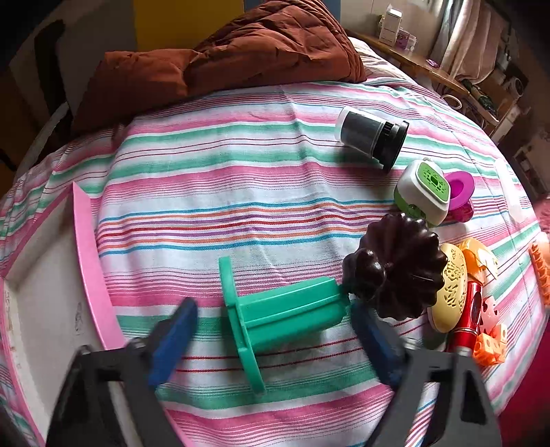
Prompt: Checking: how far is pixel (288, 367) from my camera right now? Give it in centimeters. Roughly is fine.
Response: About 11 cm.

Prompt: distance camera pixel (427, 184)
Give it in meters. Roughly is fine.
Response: Roughly 0.13 m from the viewpoint.

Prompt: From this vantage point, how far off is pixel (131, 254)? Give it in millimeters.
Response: Roughly 125 mm.

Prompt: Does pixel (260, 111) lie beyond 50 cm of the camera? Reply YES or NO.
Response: NO.

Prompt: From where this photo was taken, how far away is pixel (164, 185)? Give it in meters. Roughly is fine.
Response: It's 0.16 m away.

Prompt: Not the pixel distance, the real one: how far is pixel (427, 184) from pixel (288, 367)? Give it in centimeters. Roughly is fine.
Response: Roughly 16 cm in a straight line.

